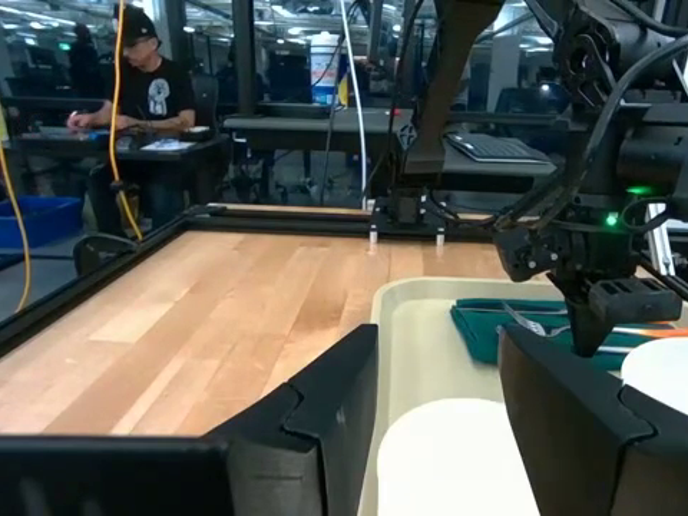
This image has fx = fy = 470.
How far ahead, along the approach direction, is the green napkin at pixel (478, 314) from the gripper fingers (centimeters)? -> 35.3 centimeters
Based on this wrist cam shot, is the green napkin left of where the TCP is now? (yes/no) -> no
